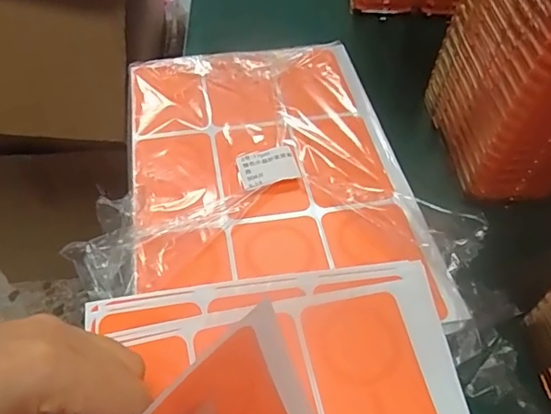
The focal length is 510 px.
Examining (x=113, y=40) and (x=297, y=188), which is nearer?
(x=297, y=188)

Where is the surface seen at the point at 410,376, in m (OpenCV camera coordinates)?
(0.090, 0.113, 0.337)

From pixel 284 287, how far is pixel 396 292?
0.263 ft

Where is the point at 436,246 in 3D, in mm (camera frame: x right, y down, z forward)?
(123, 30, 393)

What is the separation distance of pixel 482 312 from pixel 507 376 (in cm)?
4.6

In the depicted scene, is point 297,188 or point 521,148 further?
point 297,188

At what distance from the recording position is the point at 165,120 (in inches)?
19.47

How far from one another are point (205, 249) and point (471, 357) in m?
0.207

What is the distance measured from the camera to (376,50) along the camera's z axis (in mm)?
677

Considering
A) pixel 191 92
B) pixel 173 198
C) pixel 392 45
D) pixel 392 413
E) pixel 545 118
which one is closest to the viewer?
pixel 392 413

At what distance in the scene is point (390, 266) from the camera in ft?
1.236

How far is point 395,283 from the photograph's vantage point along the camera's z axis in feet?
1.209

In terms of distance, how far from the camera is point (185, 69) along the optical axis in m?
0.543

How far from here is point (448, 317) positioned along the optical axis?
1.185 ft

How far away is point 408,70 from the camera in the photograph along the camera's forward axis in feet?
2.189

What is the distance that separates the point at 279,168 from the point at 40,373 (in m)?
0.292

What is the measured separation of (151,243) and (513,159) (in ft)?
0.947

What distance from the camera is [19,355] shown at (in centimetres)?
19.0

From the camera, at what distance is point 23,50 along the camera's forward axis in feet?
2.310

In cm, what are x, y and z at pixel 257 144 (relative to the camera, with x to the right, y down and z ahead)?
(-1.6, -5.6, 46.3)

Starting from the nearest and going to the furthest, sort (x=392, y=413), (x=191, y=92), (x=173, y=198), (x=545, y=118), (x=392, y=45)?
(x=392, y=413)
(x=545, y=118)
(x=173, y=198)
(x=191, y=92)
(x=392, y=45)

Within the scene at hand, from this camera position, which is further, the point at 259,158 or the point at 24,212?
the point at 24,212

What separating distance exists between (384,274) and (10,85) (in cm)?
61.3
